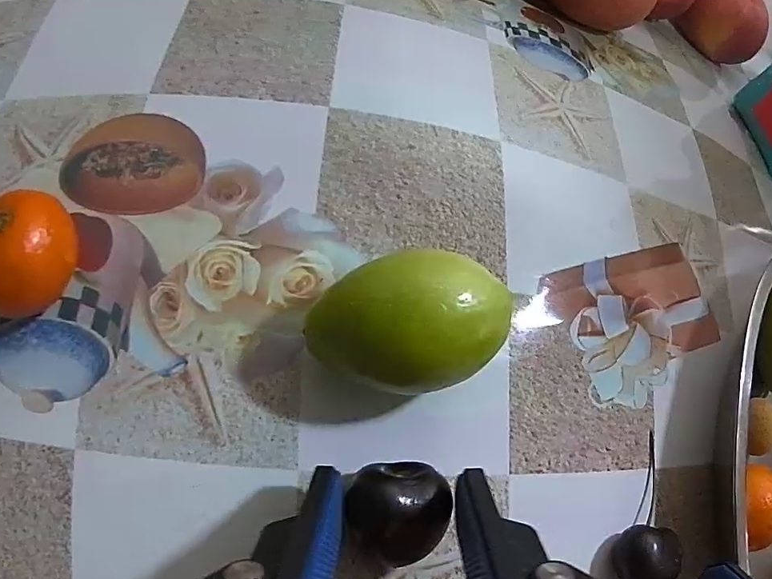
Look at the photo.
Prompt: If the small orange seen at x=22, y=252 were exchanged with the green fruit seen at x=409, y=319, would the small orange seen at x=22, y=252 have to travel leftward in the camera's view?
Response: no

Prompt: A crop window is centered on the small orange seen at x=22, y=252. To re-center it on the green fruit seen at x=409, y=319, which way should it slide, left or right?
Response: right

